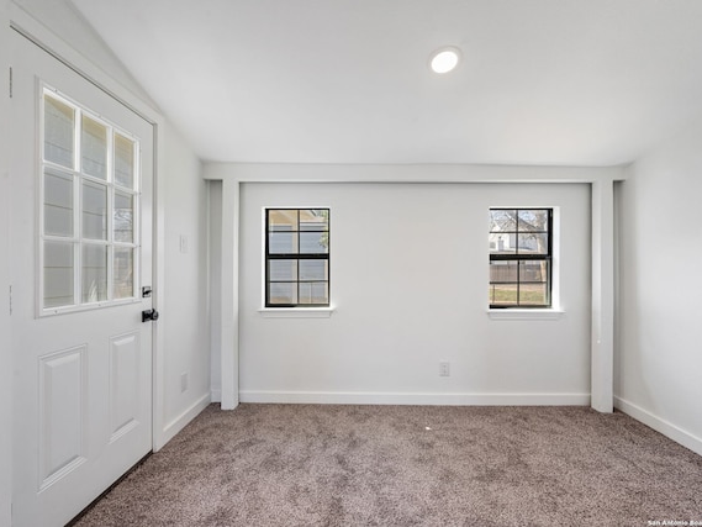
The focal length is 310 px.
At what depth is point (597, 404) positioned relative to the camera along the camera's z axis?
253cm

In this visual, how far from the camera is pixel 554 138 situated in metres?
2.20

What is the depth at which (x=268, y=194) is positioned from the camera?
109 inches

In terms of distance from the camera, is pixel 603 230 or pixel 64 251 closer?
pixel 64 251

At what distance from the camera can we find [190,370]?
97.3 inches

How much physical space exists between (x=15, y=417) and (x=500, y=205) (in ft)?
10.6

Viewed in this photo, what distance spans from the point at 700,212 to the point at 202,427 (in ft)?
12.4

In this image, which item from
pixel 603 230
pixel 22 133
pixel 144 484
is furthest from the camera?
pixel 603 230

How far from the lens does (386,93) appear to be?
1.87 metres

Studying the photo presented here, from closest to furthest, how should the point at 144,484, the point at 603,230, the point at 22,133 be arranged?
the point at 22,133 < the point at 144,484 < the point at 603,230

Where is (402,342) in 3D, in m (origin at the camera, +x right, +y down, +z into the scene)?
(0.47, 0.71, 2.72)

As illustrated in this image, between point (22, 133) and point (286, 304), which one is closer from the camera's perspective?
point (22, 133)

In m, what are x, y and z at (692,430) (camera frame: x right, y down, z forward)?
(2.29, 1.11, 1.99)

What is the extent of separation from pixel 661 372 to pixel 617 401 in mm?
521

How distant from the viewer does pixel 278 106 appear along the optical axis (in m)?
2.01

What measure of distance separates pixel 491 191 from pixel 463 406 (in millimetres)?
1906

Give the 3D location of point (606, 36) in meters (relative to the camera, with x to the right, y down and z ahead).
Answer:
(1.26, -1.12, 1.48)

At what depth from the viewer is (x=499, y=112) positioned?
6.52 ft

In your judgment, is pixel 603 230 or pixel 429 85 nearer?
pixel 429 85

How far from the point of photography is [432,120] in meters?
2.08

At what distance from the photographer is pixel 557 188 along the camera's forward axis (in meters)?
2.67

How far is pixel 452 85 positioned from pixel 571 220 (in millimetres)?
1743

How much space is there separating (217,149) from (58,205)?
125 cm
